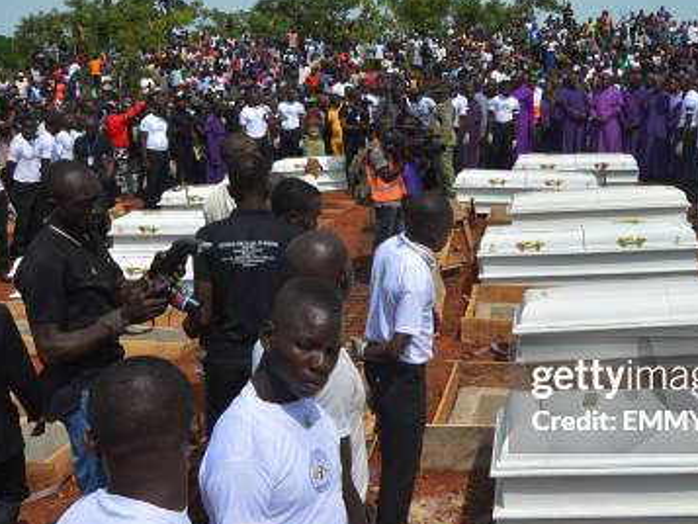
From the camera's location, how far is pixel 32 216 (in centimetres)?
1027

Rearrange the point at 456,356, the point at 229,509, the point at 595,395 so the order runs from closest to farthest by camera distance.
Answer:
the point at 229,509
the point at 595,395
the point at 456,356

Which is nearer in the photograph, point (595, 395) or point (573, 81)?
point (595, 395)

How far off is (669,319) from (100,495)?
15.7ft

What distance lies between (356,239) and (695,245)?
4713 mm

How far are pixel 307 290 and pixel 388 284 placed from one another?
1558mm

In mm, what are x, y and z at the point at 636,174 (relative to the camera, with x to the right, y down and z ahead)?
(3556, -1077, 12223)

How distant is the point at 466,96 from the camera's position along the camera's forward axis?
16160mm

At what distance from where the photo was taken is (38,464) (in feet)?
18.3

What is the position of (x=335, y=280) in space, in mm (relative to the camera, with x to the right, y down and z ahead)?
(-42, 58, 3135)

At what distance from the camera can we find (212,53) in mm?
29786

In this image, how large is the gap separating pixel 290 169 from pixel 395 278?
10.7m

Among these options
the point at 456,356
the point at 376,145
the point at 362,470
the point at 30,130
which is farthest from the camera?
the point at 30,130

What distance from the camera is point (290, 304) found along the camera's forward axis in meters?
2.36

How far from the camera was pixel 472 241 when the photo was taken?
1041 centimetres

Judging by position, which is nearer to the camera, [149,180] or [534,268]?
[534,268]

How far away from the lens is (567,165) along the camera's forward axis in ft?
40.7

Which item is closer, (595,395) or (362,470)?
(362,470)

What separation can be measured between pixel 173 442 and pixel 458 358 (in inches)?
218

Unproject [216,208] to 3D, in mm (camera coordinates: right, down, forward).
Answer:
(-784, -318, 5975)

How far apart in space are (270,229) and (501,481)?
1525mm

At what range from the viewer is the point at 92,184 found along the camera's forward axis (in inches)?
145

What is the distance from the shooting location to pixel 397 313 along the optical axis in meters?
3.86
